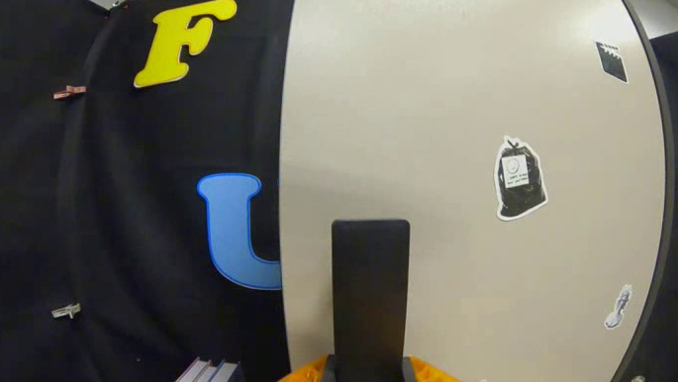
Query: Depth reading at the spot at pixel x=130, y=47?
Result: 76.7 centimeters.
Query: The spot at pixel x=325, y=53 is less than 12 centimeters from camera, true? Write 1 for yes and 0 for no.
Result: 0
Query: I'd like the distance from the camera to the spot at pixel x=197, y=299.
Result: 70.6 centimeters.
Query: From the camera, how far is the spot at pixel x=205, y=67?
Result: 77.4 centimeters.
Query: Looking at this photo, is the spot at pixel x=259, y=143 or the spot at pixel x=452, y=86 farther from where the picture was taken?
Result: The spot at pixel x=259, y=143.
Query: Along the viewing direction, how far away is the spot at pixel x=132, y=171?
Result: 73.1 centimeters.
Query: What is the Euclidean distance between the spot at pixel x=259, y=143 and the spot at pixel x=325, y=53?
Result: 62.4 centimeters.
Query: How far is the spot at pixel x=452, y=86 located from the spot at pixel x=130, y=47?
Result: 104.9 centimeters.
